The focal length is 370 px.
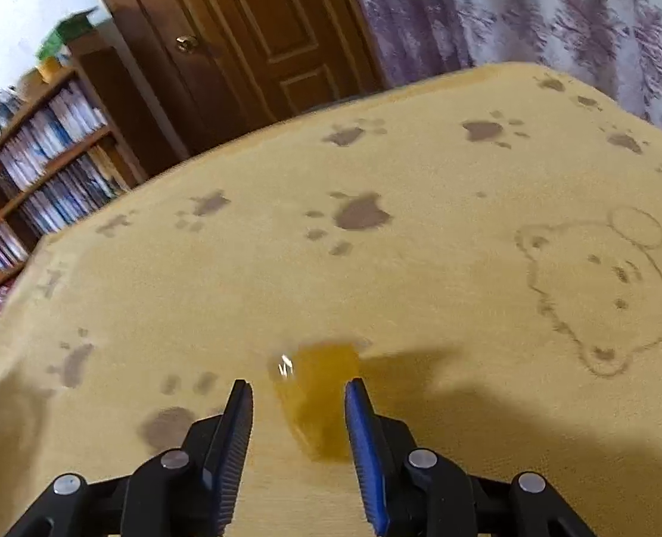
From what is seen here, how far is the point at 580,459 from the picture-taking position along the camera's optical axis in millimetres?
96

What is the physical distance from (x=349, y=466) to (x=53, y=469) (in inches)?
7.77

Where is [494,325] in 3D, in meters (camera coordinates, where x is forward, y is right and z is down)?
(0.151, 0.073, 0.024)

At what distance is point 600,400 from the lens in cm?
10.7

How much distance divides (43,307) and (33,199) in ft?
4.39

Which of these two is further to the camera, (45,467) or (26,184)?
(26,184)

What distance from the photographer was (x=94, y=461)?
160 millimetres

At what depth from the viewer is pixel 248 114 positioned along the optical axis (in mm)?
1217

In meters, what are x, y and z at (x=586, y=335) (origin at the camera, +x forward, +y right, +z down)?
(0.129, 0.112, 0.026)

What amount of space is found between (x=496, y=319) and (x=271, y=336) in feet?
0.37

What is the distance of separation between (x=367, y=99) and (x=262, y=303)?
0.31m

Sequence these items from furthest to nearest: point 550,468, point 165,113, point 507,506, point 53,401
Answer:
point 165,113
point 53,401
point 550,468
point 507,506

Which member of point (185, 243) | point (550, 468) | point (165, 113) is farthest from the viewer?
point (165, 113)

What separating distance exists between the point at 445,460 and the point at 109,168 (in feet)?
4.54

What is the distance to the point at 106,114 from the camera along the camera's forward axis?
3.065 ft

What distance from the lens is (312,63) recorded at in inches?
43.60

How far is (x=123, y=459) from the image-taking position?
0.513ft

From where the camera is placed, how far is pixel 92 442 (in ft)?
0.56

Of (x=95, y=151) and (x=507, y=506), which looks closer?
(x=507, y=506)

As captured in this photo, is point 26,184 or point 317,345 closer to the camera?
point 317,345

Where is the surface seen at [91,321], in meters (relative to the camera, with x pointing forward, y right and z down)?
(0.264, -0.205, 0.043)

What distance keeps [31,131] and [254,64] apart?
900mm

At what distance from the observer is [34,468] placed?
0.16 metres
